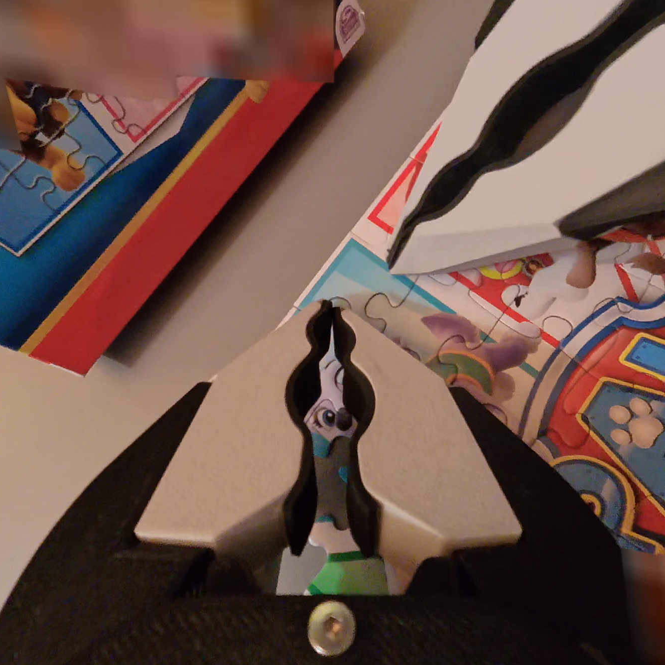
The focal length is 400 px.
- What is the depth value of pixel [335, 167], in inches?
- Approx. 6.9 in
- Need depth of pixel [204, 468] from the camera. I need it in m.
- Approx. 0.075 m
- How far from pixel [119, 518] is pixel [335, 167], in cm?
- Approx. 15.3 cm
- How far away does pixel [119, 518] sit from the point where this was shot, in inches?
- Approx. 2.6 in
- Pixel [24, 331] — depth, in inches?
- Approx. 5.3 in
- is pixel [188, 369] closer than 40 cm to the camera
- Yep
